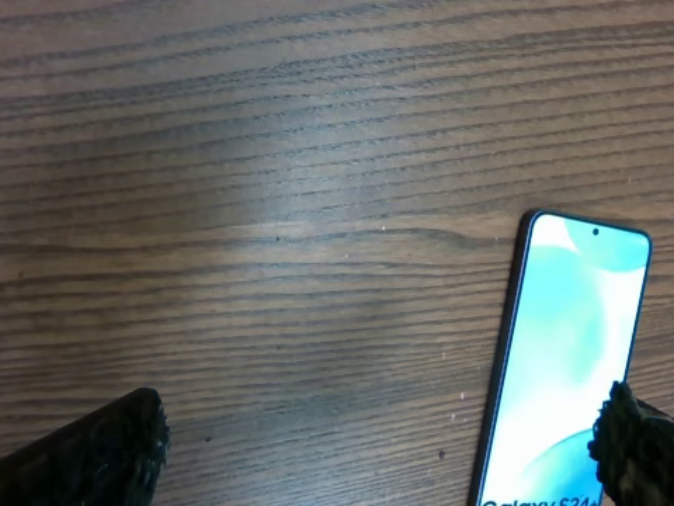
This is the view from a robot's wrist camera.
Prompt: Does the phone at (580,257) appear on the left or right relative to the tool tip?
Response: Right.

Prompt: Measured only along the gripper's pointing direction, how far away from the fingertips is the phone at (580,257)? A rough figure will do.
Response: The phone at (580,257): 124 mm.

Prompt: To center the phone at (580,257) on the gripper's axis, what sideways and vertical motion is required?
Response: It's 91 mm to the right and 25 mm down in the gripper's frame.

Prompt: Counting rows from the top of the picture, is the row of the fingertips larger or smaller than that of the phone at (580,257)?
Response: The row number is larger for the fingertips.

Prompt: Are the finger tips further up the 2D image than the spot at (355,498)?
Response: Yes.

